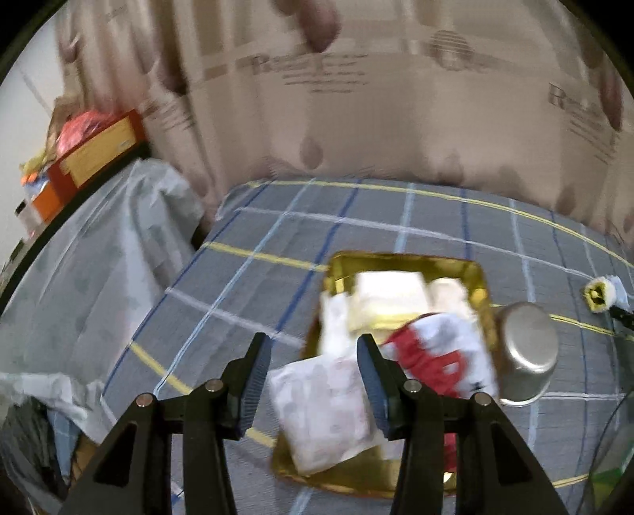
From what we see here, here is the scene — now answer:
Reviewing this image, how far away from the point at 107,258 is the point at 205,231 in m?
0.39

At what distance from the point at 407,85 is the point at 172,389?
53.7 centimetres

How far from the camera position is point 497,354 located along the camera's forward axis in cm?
17.5

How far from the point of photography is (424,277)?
0.851ft

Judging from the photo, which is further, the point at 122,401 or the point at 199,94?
the point at 199,94

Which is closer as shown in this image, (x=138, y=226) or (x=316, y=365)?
(x=316, y=365)

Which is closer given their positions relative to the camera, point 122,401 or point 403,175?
point 122,401

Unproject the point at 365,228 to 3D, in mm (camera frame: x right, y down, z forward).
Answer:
(81, -67, 360)

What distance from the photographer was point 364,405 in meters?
0.18

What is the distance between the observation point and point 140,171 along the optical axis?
56.2 cm

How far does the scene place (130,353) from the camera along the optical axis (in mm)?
266

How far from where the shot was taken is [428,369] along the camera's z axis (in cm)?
14.2

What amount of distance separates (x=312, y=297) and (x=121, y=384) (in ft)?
0.98

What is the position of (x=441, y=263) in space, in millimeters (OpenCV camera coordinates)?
(142, -10, 242)

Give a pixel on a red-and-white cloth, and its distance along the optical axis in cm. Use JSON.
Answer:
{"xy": [440, 357], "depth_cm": 14.3}

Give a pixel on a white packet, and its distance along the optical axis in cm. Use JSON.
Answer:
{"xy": [325, 408], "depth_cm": 16.4}

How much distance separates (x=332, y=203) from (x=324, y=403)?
1.108 ft

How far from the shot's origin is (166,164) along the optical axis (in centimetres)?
62.3

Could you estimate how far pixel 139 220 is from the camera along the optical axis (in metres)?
0.59

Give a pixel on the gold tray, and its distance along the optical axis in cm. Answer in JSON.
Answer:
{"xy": [396, 260], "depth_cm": 25.6}
